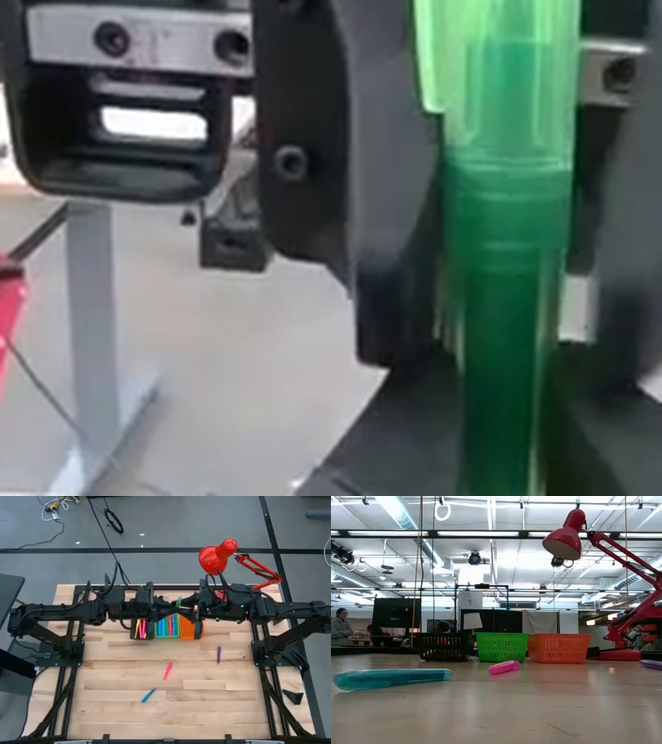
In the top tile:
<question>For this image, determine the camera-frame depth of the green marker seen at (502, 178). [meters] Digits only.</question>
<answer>0.10</answer>
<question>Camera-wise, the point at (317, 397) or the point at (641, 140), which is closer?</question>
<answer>point at (641, 140)</answer>
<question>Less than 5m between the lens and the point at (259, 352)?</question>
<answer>yep</answer>
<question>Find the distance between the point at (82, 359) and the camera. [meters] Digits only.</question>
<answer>2.29</answer>
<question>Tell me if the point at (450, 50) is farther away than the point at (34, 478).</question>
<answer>nope</answer>
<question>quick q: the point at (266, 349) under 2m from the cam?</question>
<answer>nope</answer>
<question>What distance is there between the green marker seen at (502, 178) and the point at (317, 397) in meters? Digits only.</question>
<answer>2.58</answer>
